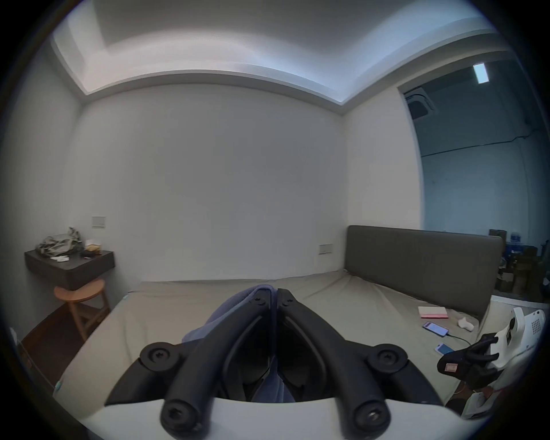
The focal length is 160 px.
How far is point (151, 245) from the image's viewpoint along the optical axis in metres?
1.07

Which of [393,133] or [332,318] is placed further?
[393,133]

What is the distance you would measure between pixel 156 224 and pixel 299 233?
1.25 meters

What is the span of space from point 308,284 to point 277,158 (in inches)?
45.08

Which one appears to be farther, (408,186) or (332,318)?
(408,186)

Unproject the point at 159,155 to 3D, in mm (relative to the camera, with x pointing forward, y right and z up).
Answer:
(1063, -968, 549)

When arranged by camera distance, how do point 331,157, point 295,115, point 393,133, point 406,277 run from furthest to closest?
1. point 331,157
2. point 295,115
3. point 393,133
4. point 406,277

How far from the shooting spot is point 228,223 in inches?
50.58

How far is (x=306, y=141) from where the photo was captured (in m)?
1.50

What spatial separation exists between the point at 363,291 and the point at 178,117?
2.17m

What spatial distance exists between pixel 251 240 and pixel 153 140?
49.33 inches

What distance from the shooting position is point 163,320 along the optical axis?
24.97 inches

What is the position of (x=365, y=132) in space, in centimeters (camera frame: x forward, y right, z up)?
(139.3, 94.9, 93.4)

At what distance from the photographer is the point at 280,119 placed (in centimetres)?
140.1

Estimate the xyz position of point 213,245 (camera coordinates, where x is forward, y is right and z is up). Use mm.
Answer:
(1248, -500, -198)

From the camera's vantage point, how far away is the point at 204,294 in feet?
3.35

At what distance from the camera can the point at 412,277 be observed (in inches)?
34.76

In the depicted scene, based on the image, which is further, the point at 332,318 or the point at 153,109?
the point at 153,109

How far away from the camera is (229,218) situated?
1.28 meters

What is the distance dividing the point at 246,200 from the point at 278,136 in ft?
2.25

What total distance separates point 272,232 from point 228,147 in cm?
82.8

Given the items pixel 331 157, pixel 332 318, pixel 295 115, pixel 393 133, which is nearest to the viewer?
pixel 332 318

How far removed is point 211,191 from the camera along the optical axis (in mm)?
1230
